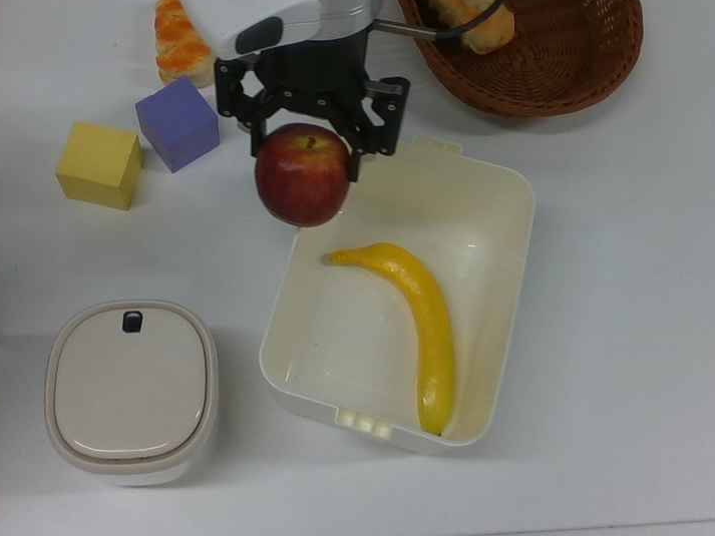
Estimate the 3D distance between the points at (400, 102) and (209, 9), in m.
0.165
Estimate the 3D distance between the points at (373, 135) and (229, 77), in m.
0.117
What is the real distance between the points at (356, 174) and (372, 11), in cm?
17.9
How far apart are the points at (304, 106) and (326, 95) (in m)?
0.025
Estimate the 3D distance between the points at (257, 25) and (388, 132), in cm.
16.0
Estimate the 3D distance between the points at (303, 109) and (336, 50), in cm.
9.1
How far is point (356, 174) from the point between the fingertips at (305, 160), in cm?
4.5
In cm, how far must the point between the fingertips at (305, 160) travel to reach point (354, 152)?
5.8
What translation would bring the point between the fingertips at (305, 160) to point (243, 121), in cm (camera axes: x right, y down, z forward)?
-4.8, -3.0, -3.4
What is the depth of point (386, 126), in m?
0.642
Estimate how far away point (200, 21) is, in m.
0.535
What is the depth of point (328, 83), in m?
0.597
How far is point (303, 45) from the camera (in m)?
0.572
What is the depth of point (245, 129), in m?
0.702
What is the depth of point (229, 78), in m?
0.653
